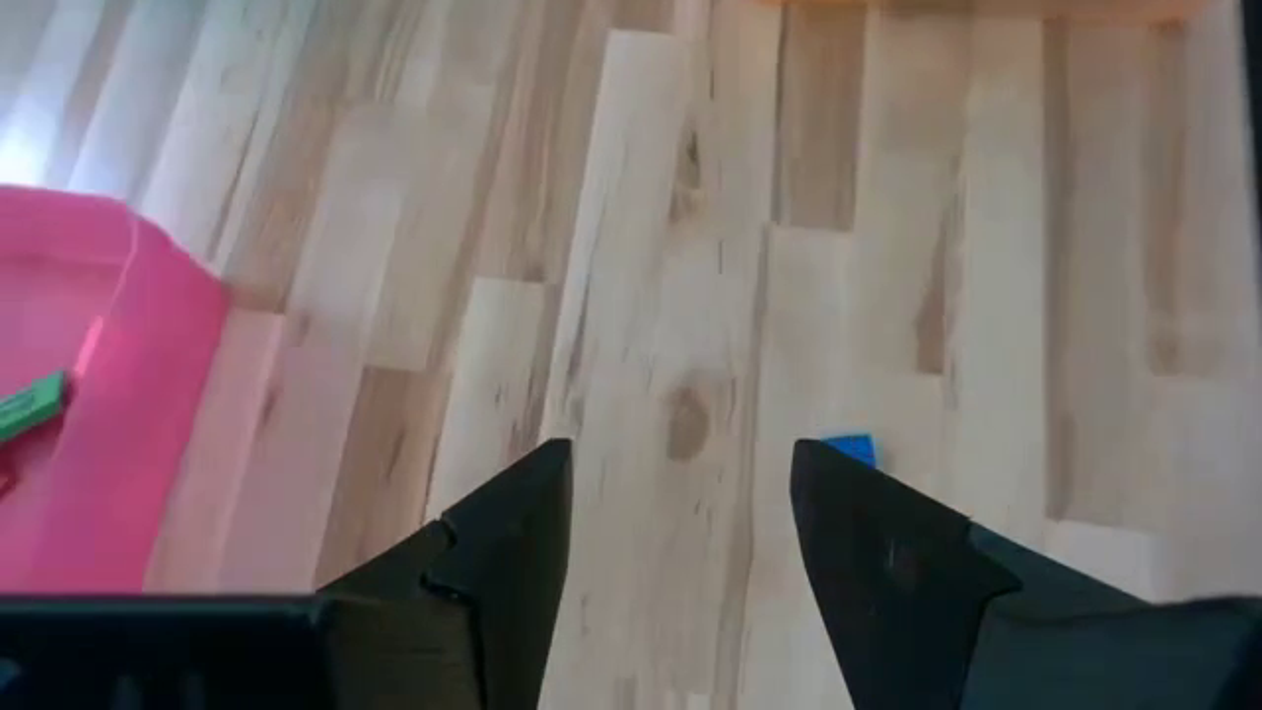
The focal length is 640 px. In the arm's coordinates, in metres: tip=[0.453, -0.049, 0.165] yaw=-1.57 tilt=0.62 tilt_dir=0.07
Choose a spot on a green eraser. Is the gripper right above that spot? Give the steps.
Green eraser: pixel (36, 403)
Where the gripper would land: (679, 513)
Offset right in the picture ≈ -0.290 m
Offset up in the picture ≈ 0.047 m
Picture right, in the arm's axes = (cos(yaw), sin(yaw)) = (cos(-1.57), sin(-1.57)) = (0.001, -1.000)
Picture up, in the arm's axes = (-sin(yaw), cos(yaw)) = (1.000, 0.001)
Move = offset right · picture right + offset up · picture up = -0.290 · (0.001, -1.000) + 0.047 · (1.000, 0.001) = (0.047, 0.290) m
Target = tip + move = (0.453, -0.049) + (0.047, 0.290) = (0.500, 0.241) m
Length of the move = √(0.047² + 0.290²) = 0.294 m
Lined up (within 0.02 m)? 0.294 ≥ 0.02, so no
